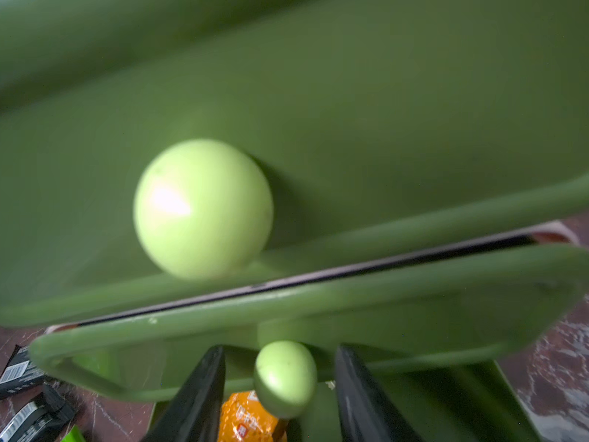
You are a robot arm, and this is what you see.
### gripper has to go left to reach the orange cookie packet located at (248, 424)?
Yes

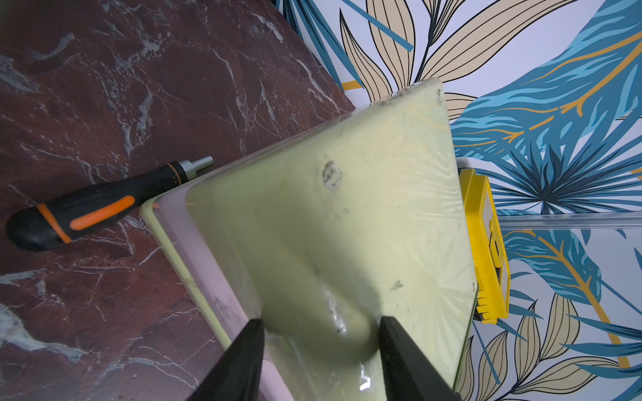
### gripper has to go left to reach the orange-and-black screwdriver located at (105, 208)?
Yes

